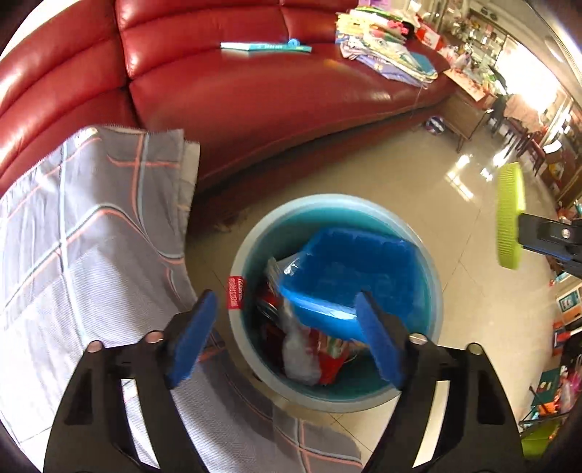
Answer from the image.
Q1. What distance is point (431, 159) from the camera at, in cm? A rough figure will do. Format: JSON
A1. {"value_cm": 109}

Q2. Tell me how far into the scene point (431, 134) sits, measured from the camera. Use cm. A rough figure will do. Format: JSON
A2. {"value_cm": 128}

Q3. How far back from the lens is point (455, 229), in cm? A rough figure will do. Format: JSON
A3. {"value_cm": 84}

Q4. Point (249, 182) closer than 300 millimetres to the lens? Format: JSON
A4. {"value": false}

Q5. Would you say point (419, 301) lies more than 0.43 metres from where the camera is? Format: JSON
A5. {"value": false}

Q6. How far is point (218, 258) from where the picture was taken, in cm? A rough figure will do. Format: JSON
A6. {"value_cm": 66}

